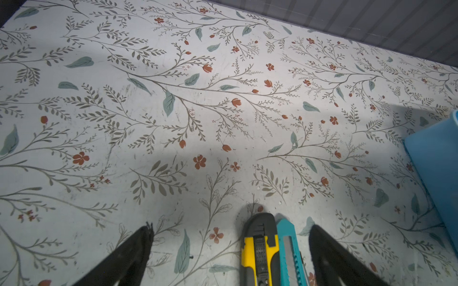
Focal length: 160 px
Question: Would advancing the gripper 5 cm along its pointing direction leave the fingertips short of the point level with the yellow-and-black utility knife located at column 260, row 247?
a. Yes
b. No
Answer: b

Question: In image terms, is the needed movement of the yellow-and-black utility knife located at column 260, row 247 to the left or to the right to align it with the gripper?
a. right
b. left
Answer: b

Question: To avoid a collision with the teal utility knife located at column 287, row 247, should the gripper sidestep left or right?
a. left
b. right
Answer: a

Question: would the gripper's fingertips end up beyond the teal utility knife located at column 287, row 247 after going 2.4 cm forward?
a. No
b. Yes
Answer: a

